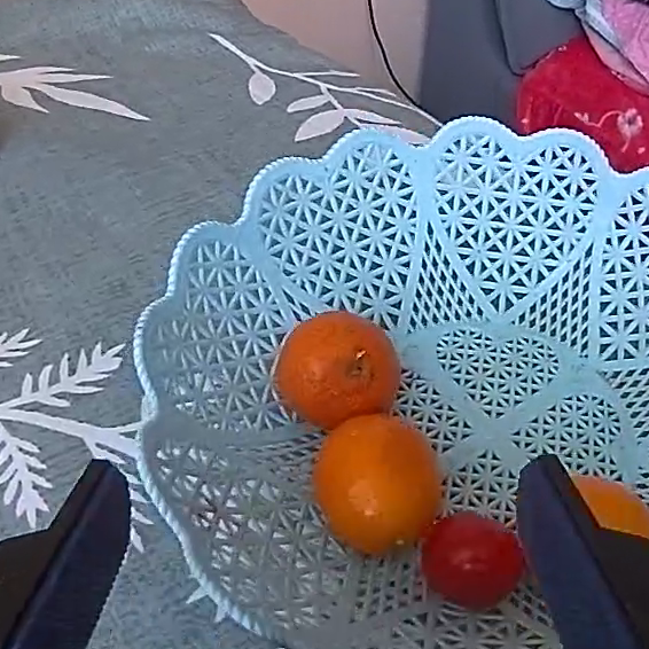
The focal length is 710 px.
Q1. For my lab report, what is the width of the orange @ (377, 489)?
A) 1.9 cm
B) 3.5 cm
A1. B) 3.5 cm

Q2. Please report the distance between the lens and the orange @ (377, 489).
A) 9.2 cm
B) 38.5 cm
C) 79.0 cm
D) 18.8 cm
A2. D) 18.8 cm

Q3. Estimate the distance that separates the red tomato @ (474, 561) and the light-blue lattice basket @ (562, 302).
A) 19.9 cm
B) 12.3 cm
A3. B) 12.3 cm

